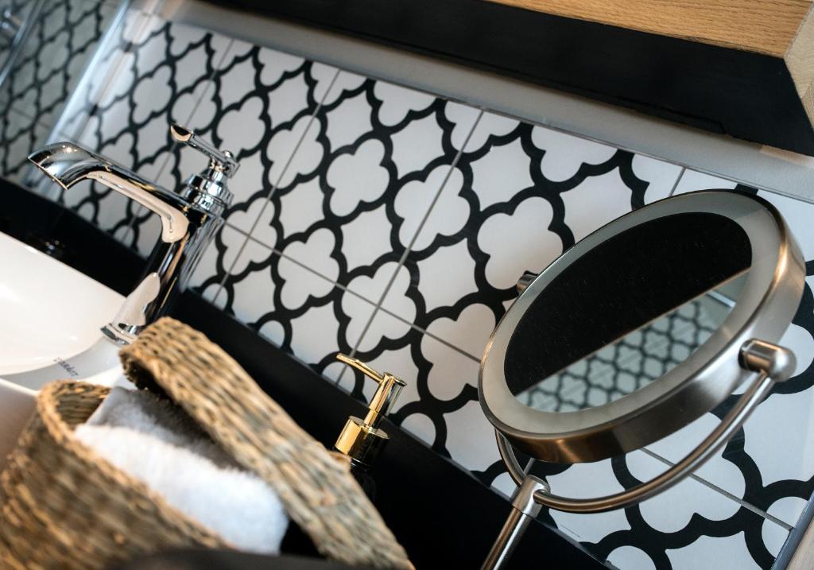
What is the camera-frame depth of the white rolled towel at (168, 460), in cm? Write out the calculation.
Edge pixels: (98, 406), (283, 539)
Real size across the line of sight: about 10.6 cm
Apparent size = sqrt((283 - 98)^2 + (539 - 406)^2) = 228 px
Focal length: about 680 px
Depth = focal length * real size / apparent size = 680 * 10.6 / 228 = 31.6 cm
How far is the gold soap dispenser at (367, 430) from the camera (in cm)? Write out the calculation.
Edge pixels: (402, 380), (369, 498)
Real size across the line of sight: about 11.4 cm
Apparent size = sqrt((402 - 369)^2 + (498 - 380)^2) = 123 px
Depth = focal length * real size / apparent size = 680 * 11.4 / 123 = 63.0 cm
